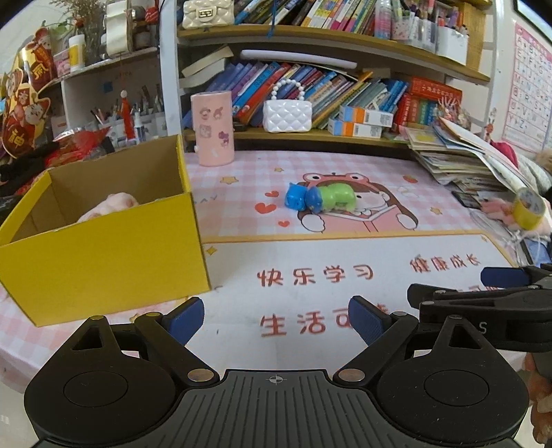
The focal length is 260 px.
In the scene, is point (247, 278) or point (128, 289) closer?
point (128, 289)

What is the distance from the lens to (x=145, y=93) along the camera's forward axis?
0.680 m

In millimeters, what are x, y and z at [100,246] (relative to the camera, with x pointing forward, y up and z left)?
(180, -8, 149)

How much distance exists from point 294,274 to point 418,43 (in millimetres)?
651

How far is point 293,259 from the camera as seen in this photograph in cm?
30.6

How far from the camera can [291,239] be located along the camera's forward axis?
338 millimetres

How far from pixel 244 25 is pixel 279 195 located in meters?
0.429

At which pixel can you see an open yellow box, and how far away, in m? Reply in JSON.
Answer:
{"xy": [103, 248], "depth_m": 0.183}

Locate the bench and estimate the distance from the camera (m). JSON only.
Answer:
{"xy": [310, 248], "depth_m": 0.323}

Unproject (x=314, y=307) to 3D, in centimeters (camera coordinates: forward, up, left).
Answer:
(25.0, -7.0, -3.7)

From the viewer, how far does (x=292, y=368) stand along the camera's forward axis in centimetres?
19.9

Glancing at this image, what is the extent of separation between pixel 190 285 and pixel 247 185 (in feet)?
0.839

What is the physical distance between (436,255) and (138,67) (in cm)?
103.0

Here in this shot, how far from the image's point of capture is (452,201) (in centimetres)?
45.4

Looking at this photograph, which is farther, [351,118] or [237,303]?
[351,118]

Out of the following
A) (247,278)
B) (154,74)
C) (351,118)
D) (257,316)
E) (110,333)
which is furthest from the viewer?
(154,74)

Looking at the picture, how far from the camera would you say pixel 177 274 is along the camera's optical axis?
232 millimetres

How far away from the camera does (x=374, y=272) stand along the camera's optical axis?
0.291m

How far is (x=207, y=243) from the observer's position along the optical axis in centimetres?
32.7
